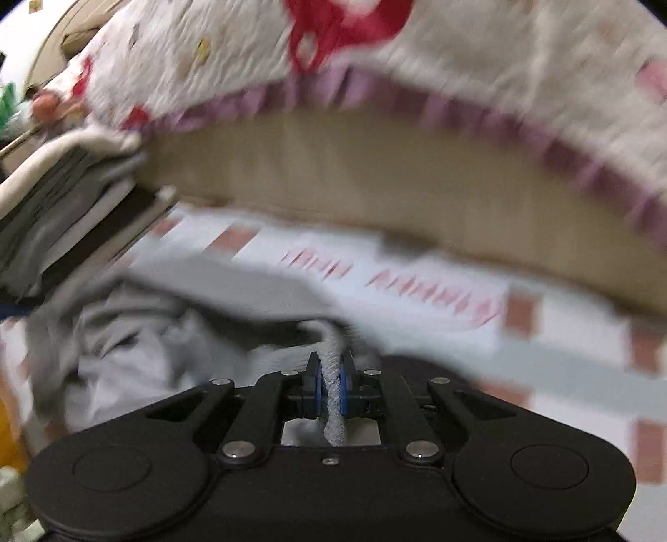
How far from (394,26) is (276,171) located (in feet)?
0.971

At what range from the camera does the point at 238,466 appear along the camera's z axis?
0.170 ft

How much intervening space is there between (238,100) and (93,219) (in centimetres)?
34.6

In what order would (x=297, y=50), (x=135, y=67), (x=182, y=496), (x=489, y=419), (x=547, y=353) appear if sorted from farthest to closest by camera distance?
(x=135, y=67)
(x=297, y=50)
(x=547, y=353)
(x=489, y=419)
(x=182, y=496)

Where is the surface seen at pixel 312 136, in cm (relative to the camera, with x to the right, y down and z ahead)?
(-2.3, -21.8, 40.1)

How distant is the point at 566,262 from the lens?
0.317m

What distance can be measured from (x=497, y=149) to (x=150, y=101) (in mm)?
634

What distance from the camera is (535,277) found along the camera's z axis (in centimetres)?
32.0

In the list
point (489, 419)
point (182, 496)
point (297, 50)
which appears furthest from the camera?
point (297, 50)

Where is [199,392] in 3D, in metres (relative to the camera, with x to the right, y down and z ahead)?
(-0.037, 0.030, 0.082)

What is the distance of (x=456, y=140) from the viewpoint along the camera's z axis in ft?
1.008

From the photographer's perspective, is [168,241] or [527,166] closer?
[527,166]

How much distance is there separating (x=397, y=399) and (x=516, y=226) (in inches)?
13.88

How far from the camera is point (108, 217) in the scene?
1.603ft

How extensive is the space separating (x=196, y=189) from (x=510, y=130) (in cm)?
58.2

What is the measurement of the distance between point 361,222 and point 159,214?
0.441m

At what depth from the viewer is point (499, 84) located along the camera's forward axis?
9.19 inches

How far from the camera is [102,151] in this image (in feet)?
1.393

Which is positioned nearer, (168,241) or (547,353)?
(547,353)

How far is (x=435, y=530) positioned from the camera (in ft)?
0.118

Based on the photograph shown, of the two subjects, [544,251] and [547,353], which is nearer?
[547,353]

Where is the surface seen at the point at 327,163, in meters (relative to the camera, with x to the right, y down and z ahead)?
(-0.001, -0.182, 0.421)

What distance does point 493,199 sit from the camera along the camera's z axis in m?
0.331
